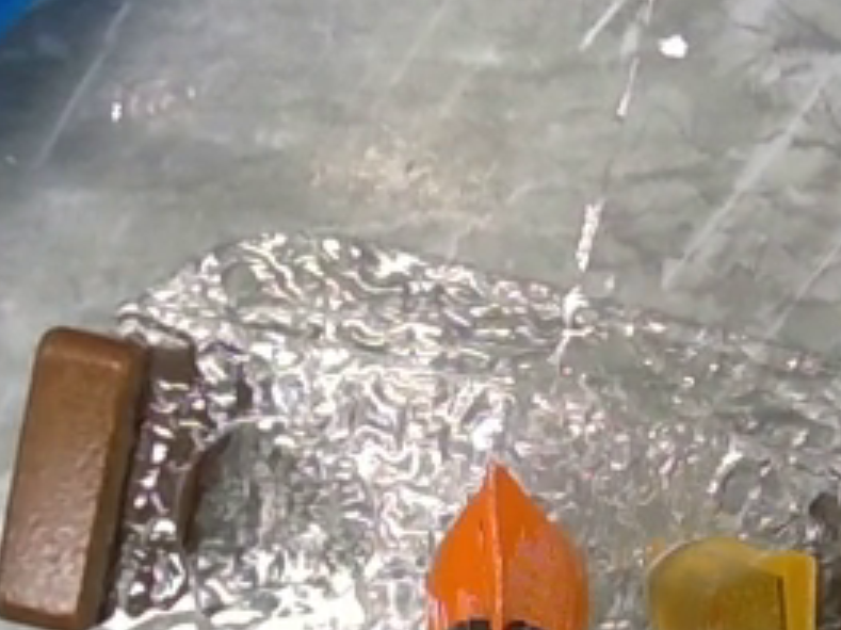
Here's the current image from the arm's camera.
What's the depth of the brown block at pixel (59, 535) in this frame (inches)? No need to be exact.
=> about 10 in
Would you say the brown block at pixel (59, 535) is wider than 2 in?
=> no
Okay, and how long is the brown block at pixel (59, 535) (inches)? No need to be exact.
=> about 2 in
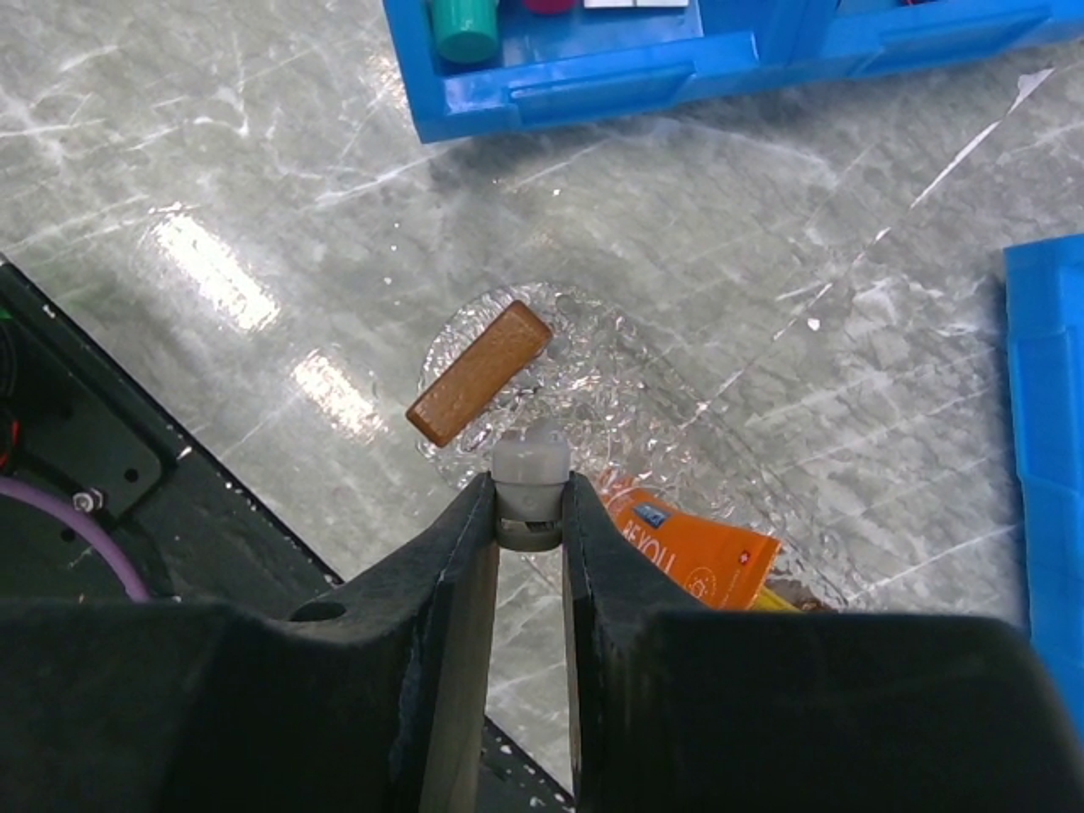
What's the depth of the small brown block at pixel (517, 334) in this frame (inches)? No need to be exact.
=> about 9 in
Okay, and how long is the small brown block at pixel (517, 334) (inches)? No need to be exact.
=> about 2 in
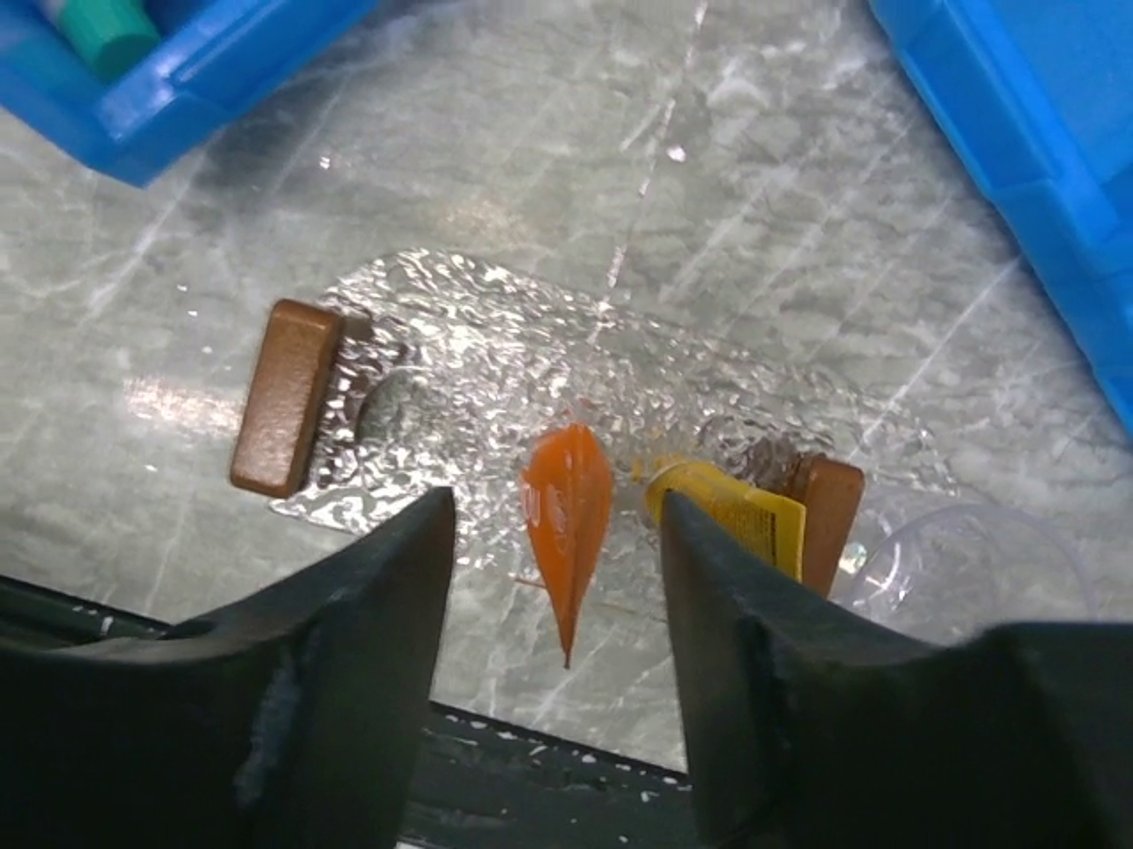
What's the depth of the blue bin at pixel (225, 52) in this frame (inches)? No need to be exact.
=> about 9 in
